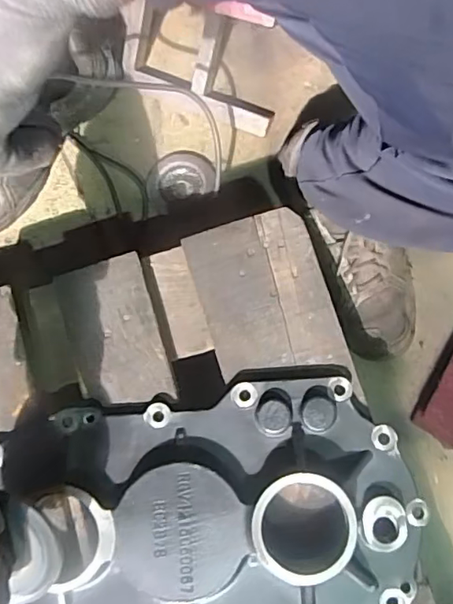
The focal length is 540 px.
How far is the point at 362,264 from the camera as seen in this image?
1.975 feet

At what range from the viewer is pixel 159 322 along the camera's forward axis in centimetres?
53.7

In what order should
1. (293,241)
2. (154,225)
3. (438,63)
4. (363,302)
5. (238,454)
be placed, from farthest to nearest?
1. (154,225)
2. (363,302)
3. (293,241)
4. (238,454)
5. (438,63)

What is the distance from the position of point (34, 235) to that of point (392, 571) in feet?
1.849

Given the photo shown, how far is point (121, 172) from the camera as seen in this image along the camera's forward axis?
2.323ft

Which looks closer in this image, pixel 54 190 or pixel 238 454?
pixel 238 454

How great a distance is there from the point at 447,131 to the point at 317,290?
0.286 metres

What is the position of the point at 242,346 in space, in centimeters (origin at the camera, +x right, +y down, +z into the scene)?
(1.7, 4.2, 52.5)

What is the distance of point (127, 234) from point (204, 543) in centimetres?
38.6

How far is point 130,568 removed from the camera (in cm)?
46.6

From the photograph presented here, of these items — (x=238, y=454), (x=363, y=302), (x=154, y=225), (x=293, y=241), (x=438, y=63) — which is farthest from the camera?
(x=154, y=225)

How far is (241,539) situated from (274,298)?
22.1 centimetres

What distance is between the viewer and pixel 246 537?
45.4 cm

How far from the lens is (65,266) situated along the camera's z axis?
0.703 metres

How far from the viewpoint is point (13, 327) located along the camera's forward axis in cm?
54.5

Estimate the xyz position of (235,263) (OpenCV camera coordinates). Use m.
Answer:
(0.011, -0.039, 0.542)

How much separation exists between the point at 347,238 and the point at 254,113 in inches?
8.73

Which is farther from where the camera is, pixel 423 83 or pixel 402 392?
pixel 402 392

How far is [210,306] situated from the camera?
0.535 m

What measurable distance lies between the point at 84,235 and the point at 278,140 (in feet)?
0.914

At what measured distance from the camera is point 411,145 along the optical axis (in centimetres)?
29.0

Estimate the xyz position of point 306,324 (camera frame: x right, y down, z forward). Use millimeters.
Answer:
(80, 22, 525)

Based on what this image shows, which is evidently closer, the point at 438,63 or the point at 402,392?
the point at 438,63
